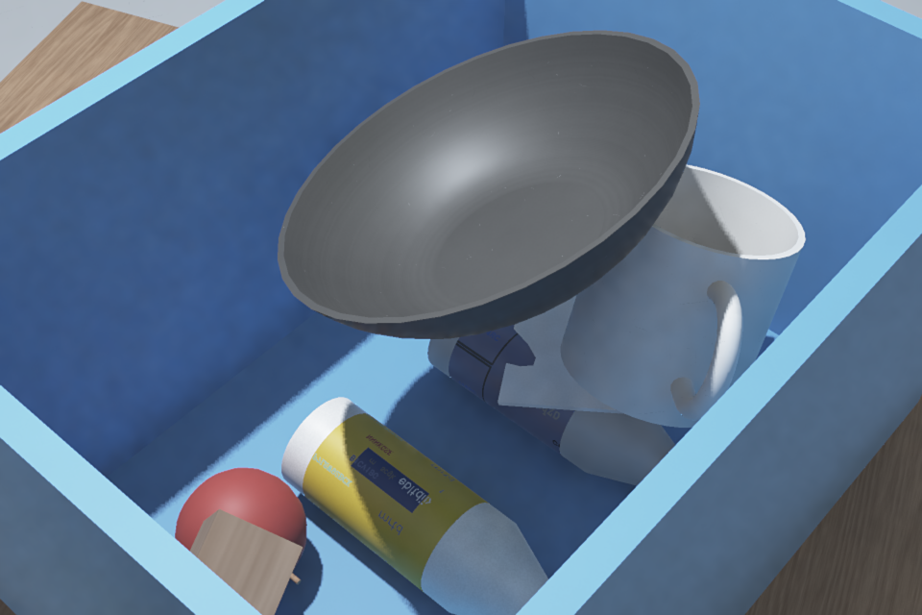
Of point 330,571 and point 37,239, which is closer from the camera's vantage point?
point 37,239

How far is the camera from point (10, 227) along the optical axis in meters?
0.53

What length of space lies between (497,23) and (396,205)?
0.607 feet

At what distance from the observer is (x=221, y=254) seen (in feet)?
2.13

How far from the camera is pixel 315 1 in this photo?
1.990 feet

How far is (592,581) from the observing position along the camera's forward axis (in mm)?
390

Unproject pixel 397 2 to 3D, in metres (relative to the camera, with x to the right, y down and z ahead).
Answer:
(-0.032, -0.152, 0.655)

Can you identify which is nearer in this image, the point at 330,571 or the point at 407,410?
the point at 330,571

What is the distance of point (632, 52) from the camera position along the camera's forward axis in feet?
1.85

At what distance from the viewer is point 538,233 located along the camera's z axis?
559 millimetres

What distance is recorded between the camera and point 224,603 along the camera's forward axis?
0.38 m

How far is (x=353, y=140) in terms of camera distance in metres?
0.60

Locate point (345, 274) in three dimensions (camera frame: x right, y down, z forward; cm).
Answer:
(-5.0, -1.4, 56.5)

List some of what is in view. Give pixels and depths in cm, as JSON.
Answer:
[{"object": "block", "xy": [247, 558], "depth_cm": 54.5}, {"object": "mug", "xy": [681, 300], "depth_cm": 54.7}]

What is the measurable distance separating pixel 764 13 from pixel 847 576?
27.4 centimetres

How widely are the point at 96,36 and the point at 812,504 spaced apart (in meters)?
0.59

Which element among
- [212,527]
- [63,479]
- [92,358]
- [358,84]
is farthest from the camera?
[358,84]

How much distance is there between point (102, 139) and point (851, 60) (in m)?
0.33
